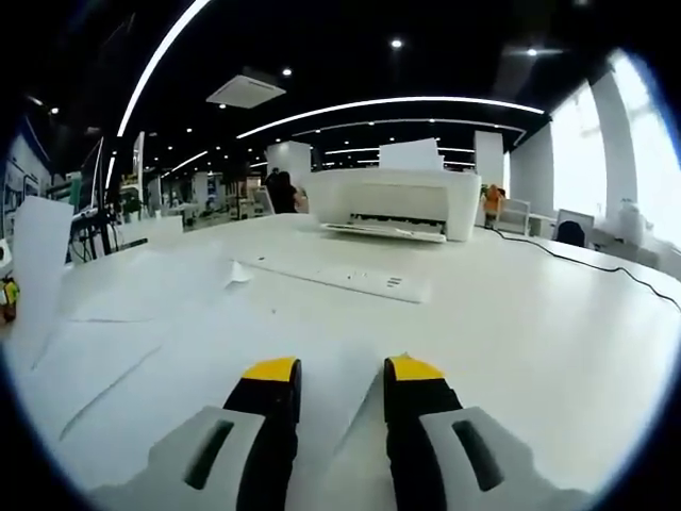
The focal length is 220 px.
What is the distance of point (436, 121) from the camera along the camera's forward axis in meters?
3.996

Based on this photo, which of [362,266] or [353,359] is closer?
[353,359]

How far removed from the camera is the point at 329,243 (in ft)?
1.391

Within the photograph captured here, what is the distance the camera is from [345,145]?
491.2cm

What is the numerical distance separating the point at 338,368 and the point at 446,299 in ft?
0.426

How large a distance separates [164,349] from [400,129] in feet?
18.571

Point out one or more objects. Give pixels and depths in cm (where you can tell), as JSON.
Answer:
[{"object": "dark cable", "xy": [575, 260]}, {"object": "white table", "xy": [554, 330]}, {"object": "white printer", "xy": [395, 202], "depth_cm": 49.8}, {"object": "long white power strip", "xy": [341, 279], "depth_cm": 25.2}]

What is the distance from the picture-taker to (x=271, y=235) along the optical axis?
0.499 metres

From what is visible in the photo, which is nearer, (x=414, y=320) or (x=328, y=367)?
(x=328, y=367)

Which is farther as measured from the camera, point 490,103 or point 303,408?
point 490,103

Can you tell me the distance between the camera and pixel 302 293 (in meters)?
0.219

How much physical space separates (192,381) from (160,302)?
136mm

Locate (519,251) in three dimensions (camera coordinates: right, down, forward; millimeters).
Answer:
(376, -15, 361)

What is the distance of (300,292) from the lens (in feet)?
0.724

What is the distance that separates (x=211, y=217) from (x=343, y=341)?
214.31 inches

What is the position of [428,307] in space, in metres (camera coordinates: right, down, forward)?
(0.077, 0.043, 0.186)

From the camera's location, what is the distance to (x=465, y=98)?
253.7cm

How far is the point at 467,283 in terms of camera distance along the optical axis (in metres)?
0.230
